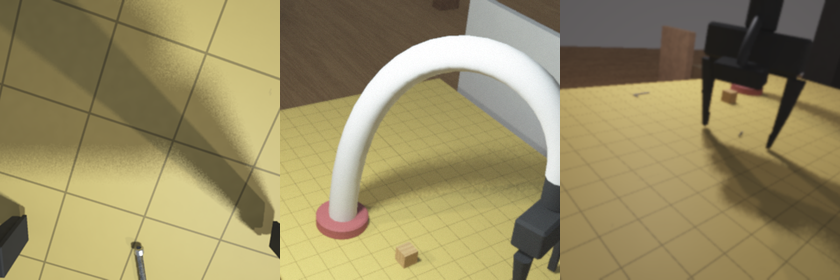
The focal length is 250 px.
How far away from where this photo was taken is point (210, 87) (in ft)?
0.34

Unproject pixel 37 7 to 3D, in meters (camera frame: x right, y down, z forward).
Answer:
(-0.040, -0.052, 0.094)

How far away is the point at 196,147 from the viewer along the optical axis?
0.359ft

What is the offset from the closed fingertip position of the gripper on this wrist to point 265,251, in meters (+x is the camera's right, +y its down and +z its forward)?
(0.056, 0.013, 0.011)

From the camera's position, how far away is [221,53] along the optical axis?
4.02 inches

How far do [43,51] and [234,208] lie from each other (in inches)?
4.25

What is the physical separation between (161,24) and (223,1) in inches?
0.99

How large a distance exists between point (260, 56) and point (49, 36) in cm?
8.6

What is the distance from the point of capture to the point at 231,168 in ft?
0.37

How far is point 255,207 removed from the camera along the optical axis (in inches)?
4.61

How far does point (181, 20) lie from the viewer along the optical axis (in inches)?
3.88

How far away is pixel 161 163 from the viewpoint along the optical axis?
4.34 inches

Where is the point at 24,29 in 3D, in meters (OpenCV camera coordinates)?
(-0.046, -0.044, 0.095)

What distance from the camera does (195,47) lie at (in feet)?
0.33

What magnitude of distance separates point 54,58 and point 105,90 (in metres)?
0.02

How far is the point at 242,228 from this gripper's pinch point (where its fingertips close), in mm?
45

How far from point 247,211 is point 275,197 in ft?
0.05

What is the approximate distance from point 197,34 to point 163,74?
0.066 feet

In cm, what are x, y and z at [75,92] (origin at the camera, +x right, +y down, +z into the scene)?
(-2.7, -2.0, 10.2)

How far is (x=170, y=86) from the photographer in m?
0.10
